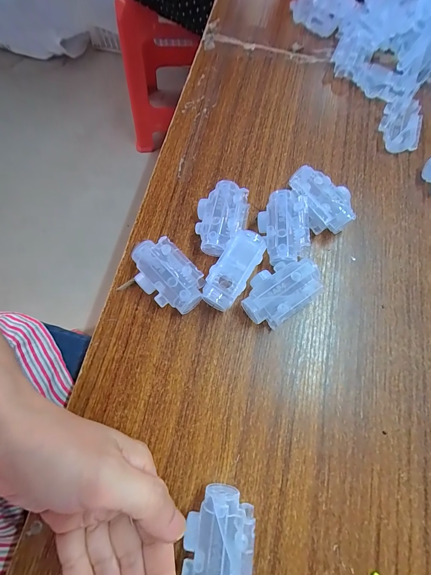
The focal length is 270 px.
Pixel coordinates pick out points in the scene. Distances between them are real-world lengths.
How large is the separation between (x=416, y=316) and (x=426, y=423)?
0.291ft

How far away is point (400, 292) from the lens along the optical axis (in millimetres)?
253

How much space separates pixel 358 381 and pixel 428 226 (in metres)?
0.17

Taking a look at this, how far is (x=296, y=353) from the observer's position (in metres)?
0.24

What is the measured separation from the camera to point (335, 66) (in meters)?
0.32

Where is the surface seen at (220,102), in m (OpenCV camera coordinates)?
(0.005, -0.212, 0.311)

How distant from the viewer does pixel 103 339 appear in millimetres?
235

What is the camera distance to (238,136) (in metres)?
0.30

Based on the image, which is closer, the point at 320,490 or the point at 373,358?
the point at 320,490

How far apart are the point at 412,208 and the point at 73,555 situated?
391 millimetres

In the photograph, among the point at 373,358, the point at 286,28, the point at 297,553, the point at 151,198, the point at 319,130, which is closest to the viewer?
the point at 297,553

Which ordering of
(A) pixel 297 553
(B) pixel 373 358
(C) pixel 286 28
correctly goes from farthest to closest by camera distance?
1. (C) pixel 286 28
2. (B) pixel 373 358
3. (A) pixel 297 553

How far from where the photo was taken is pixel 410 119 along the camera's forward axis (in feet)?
1.00

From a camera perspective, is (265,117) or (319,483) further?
(265,117)

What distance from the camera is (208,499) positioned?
186mm

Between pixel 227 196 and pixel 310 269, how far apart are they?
9.9 centimetres

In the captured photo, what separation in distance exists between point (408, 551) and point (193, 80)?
0.48 metres

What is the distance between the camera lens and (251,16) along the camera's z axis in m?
0.37

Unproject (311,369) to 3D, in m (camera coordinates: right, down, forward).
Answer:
(0.082, 0.070, 0.233)

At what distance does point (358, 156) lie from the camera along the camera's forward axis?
297mm

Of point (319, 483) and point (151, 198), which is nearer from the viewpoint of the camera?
point (319, 483)

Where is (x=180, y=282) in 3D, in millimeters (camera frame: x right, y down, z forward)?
(-29, -4, 222)

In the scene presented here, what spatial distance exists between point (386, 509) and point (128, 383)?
0.22 m
